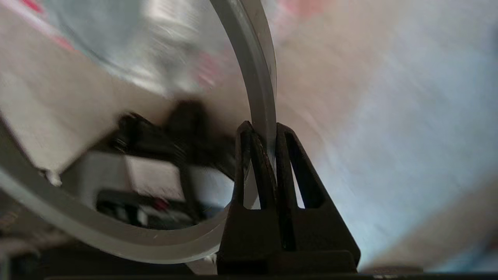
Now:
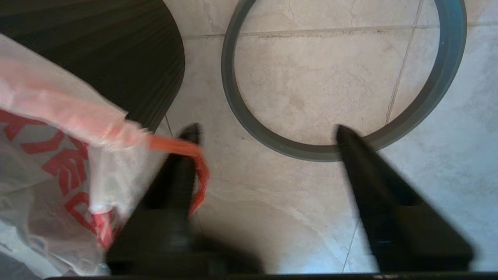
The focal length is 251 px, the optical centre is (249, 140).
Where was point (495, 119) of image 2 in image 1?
[447, 42]
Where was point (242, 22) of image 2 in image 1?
out of view
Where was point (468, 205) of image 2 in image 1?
[428, 114]
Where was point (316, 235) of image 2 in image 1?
[321, 140]
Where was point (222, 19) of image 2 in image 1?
out of view
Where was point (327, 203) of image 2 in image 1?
[334, 108]
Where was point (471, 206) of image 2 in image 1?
[429, 115]
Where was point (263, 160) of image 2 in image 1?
[296, 66]
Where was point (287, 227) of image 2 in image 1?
[301, 131]
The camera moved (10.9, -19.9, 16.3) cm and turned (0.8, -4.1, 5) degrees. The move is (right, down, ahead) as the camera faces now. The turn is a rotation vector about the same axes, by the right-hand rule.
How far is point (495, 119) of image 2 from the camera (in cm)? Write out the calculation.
Same point in image 1: (447, 42)
Lens distortion: too large to triangulate
Depth by eye: about 30.3 cm
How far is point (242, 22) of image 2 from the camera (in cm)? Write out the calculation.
Same point in image 1: out of view, so can't triangulate
Depth by eye: about 26.6 cm
